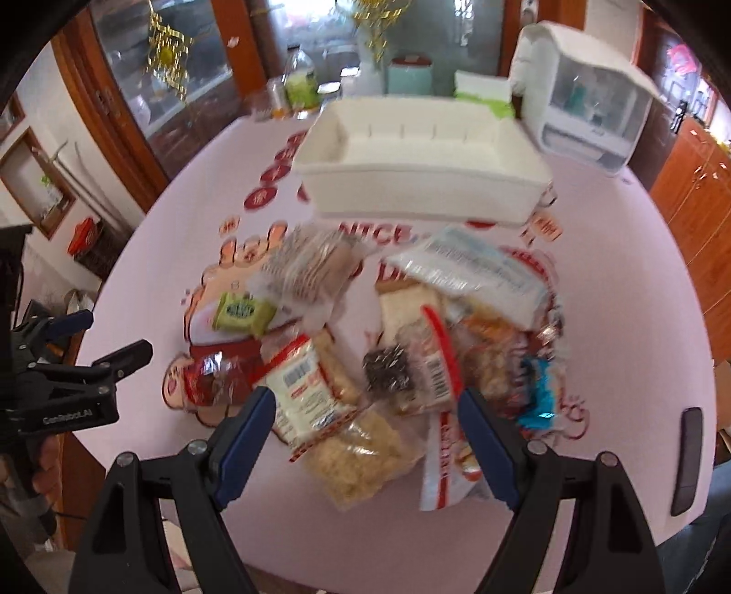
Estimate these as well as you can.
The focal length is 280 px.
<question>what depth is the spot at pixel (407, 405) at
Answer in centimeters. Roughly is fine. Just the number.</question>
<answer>22</answer>
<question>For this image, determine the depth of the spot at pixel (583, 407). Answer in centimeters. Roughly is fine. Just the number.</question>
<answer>21</answer>
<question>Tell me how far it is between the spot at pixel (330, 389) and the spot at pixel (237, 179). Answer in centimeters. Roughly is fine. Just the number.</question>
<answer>43</answer>
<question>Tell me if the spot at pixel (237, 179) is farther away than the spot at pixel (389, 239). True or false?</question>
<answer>true</answer>
